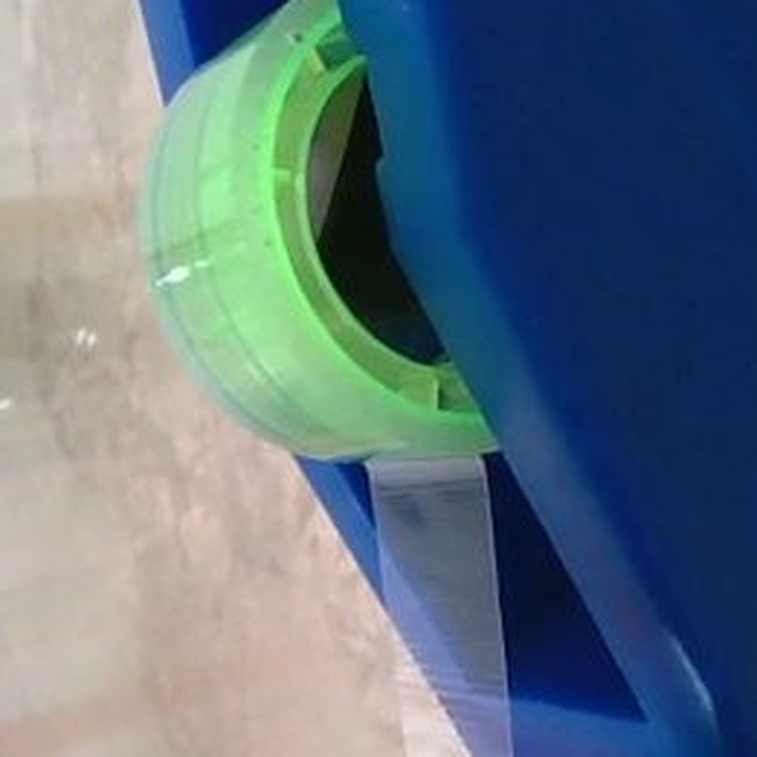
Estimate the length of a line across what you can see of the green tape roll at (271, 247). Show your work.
True size ~ 3.4 cm
Edge pixels: (217, 58), (356, 460)
Size in pixels = sqrt((356 - 217)**2 + (460 - 58)**2) = 425 px
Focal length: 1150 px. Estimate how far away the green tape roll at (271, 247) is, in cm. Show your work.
Depth = focal length * true size / size in pixels = 1150 * 3.4 / 425 = 9.2 cm
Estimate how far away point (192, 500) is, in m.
0.351
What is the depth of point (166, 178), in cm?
9.2
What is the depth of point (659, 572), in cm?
8.5
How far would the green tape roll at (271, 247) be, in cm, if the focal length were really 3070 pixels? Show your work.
Depth = focal length * true size / size in pixels = 3070 * 3.4 / 425 = 24.6 cm
